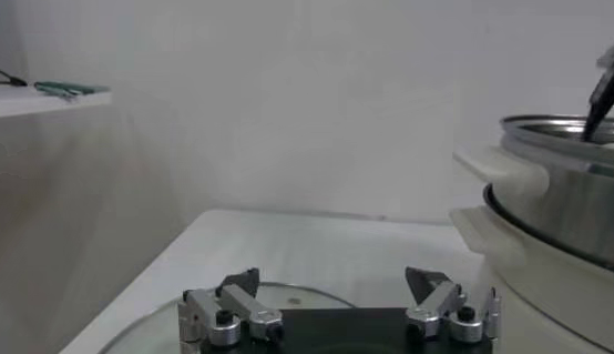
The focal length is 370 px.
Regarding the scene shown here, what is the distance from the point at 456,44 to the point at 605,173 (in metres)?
0.412

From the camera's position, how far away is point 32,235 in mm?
760

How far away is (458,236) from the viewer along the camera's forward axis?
602mm

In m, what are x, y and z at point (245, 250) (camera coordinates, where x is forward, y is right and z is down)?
(0.537, -0.090, 0.108)

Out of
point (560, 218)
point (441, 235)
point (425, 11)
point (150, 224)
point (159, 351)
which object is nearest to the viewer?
point (560, 218)

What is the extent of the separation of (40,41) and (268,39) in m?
0.401

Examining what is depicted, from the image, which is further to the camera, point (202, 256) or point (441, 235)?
point (441, 235)

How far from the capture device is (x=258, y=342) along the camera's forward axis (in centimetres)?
15.0

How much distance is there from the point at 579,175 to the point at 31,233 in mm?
925

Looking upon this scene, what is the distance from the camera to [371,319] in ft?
0.545

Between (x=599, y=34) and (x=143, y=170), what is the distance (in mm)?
786

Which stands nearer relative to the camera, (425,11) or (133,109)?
(425,11)

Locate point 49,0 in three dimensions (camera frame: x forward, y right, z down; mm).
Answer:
(619, -428, -292)

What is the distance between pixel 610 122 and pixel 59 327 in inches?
42.55

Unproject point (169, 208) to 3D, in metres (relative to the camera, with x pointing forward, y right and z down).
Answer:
(0.708, -0.267, 0.060)

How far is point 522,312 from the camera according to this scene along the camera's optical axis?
27.5cm

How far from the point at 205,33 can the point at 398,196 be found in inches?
16.87

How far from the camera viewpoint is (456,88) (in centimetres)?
58.4

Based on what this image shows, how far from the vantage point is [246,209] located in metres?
0.690

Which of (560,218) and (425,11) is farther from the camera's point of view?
(425,11)

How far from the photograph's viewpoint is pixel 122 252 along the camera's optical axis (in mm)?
750

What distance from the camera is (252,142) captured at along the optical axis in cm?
65.1

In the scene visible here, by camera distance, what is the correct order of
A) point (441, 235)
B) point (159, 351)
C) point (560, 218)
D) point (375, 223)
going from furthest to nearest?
1. point (375, 223)
2. point (441, 235)
3. point (159, 351)
4. point (560, 218)
